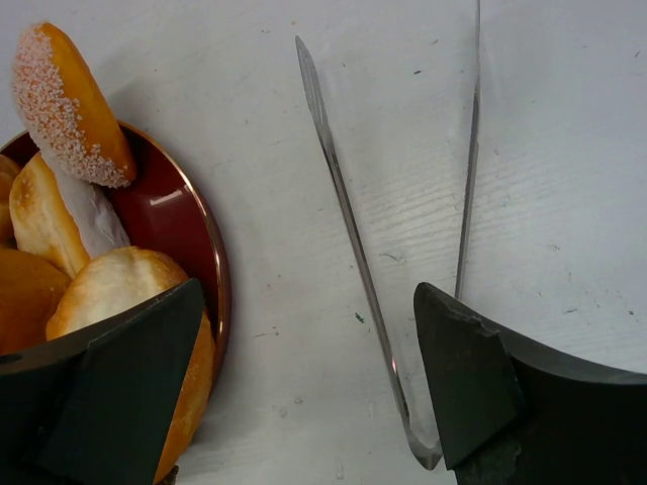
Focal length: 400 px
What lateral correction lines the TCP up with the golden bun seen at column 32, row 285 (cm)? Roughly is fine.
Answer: Should be 18 centimeters left.
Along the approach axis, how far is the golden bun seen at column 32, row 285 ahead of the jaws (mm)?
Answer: Estimated 59 millimeters.
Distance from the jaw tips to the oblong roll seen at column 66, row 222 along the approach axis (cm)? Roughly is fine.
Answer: 12 centimeters more.
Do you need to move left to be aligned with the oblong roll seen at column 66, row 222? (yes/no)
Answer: Yes.
